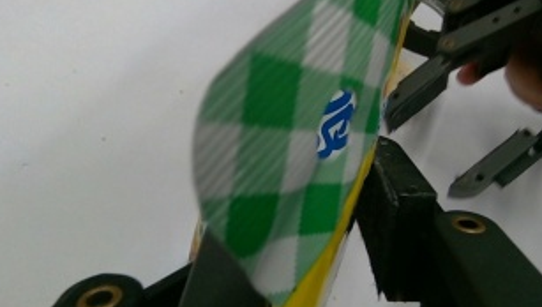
how far away is point column 481, row 39 from the camera in this shot
Answer in inches.
Approximately 7.0 inches

Find which of point column 53, row 156 and point column 486, row 2 lies farther from the camera.
Point column 53, row 156

How far from the camera would you say point column 435, row 2 is, in inches?
Approximately 11.2 inches

Work out how far point column 491, row 163 is from the camera's viewpoint. Answer in inches.
Approximately 6.0 inches

Is point column 149, row 210 less than 20 inches away from where the picture was taken?
Yes

What's the distance to point column 225, row 37 from the camera position, in inches?
Approximately 12.4 inches

